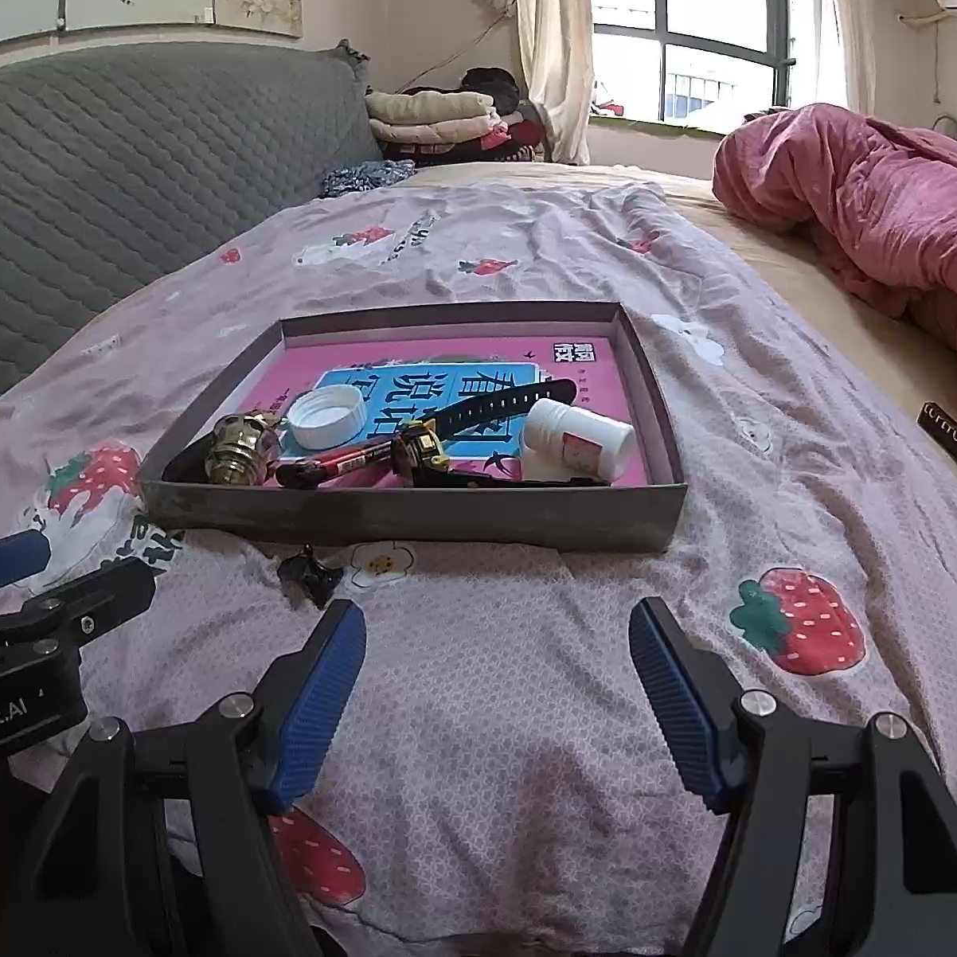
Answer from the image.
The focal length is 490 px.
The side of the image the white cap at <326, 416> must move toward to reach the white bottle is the right.
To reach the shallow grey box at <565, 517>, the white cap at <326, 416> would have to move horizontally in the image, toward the right.
